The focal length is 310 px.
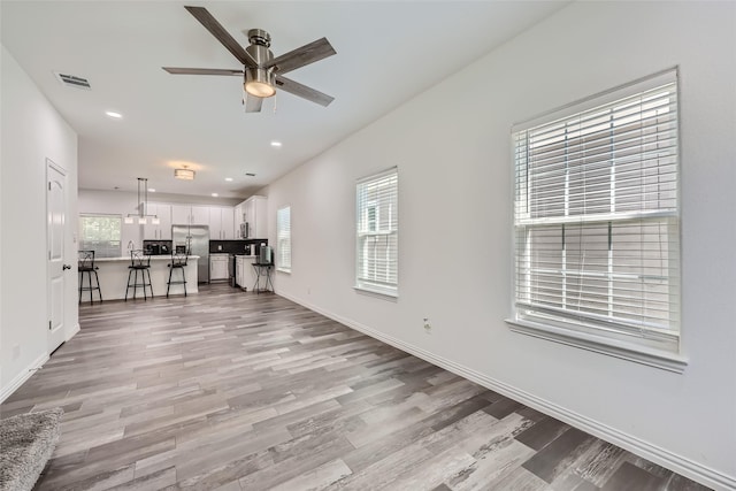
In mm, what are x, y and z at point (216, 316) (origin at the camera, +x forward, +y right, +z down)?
(5102, -2516, 1186)

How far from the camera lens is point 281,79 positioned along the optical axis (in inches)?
90.9

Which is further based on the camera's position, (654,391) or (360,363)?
(360,363)

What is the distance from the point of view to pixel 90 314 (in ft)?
17.2

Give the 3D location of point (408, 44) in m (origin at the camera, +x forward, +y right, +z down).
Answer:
(2.43, 0.32, -1.59)

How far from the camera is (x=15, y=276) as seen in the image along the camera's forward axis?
2.56 metres

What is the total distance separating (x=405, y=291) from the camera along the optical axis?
3480 millimetres

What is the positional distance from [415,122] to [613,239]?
214 centimetres

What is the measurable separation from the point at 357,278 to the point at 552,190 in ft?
9.06

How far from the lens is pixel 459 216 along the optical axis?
9.18 ft

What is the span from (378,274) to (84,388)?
3.03 metres

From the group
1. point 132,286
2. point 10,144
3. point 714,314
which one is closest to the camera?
point 714,314

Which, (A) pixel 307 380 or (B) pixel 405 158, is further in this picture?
(B) pixel 405 158

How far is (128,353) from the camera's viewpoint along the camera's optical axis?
3.40m

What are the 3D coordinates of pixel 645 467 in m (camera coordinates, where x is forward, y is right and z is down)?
(1.68, 1.52, 1.22)

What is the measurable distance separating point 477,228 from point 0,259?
3.76 meters

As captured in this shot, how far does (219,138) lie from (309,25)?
296 centimetres

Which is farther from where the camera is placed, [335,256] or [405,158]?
[335,256]

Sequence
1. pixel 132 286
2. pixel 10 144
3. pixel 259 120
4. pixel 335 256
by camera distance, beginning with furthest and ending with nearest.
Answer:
pixel 132 286 > pixel 335 256 > pixel 259 120 > pixel 10 144

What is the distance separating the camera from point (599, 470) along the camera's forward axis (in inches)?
65.2

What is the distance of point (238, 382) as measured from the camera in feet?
8.86

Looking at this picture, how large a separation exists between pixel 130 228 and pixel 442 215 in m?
9.56

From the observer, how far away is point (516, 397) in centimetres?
236
